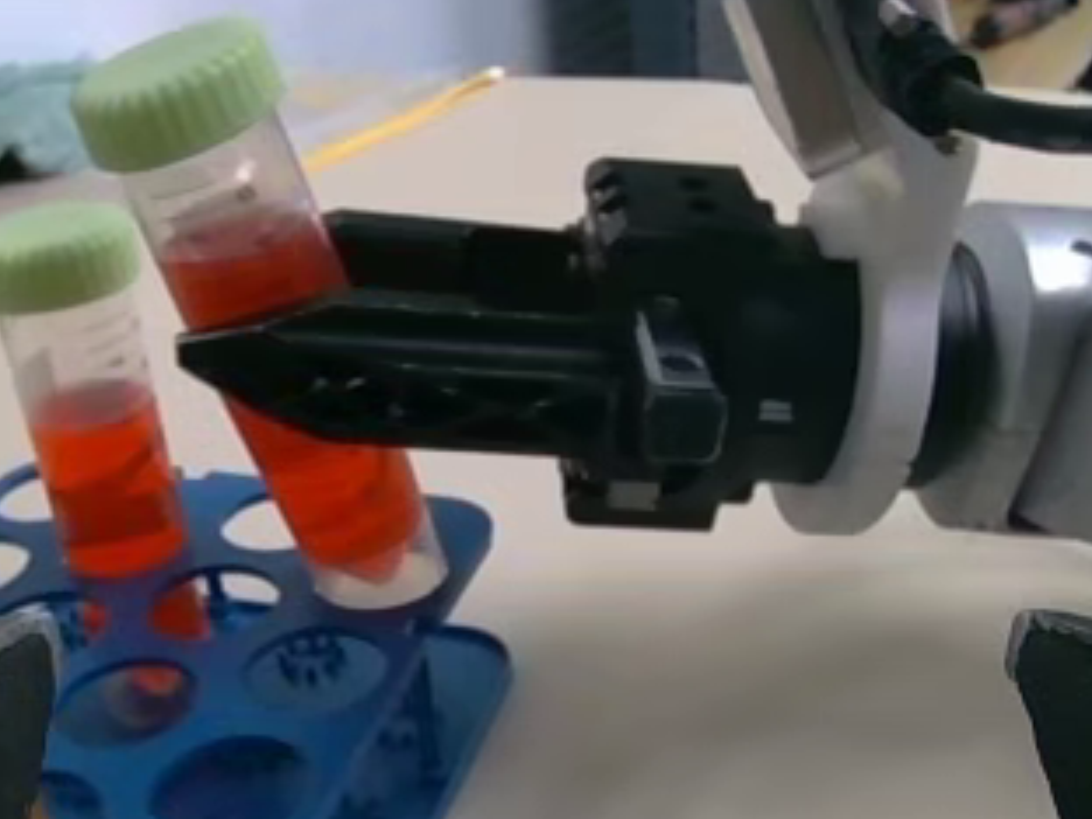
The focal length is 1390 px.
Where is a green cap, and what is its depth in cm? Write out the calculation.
Pixel: (176, 96)
Edges: (82, 136), (272, 54)
Span in pixels = sqrt((272 - 82)^2 + (136 - 54)^2) = 207 px
Physical span: about 3.4 cm
Distance = focal length * physical span / span in pixels = 1390 * 3.4 / 207 = 22.8 cm
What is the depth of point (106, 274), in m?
0.262
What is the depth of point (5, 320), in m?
0.271
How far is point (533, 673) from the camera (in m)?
0.333
